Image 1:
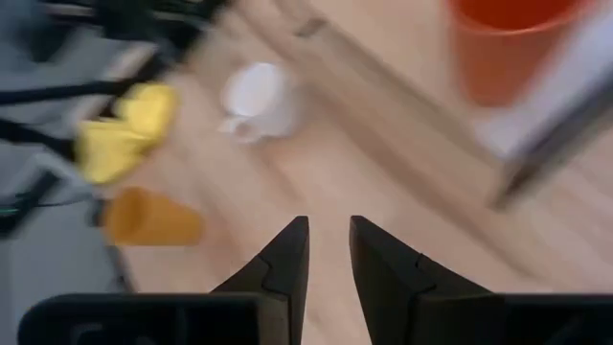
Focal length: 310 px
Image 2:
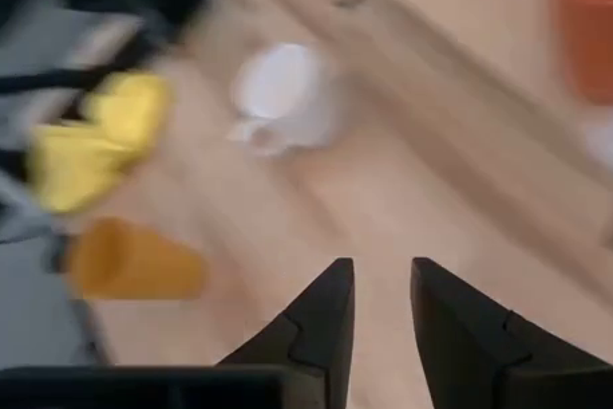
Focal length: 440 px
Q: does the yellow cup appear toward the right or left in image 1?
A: left
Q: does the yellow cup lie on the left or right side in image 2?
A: left
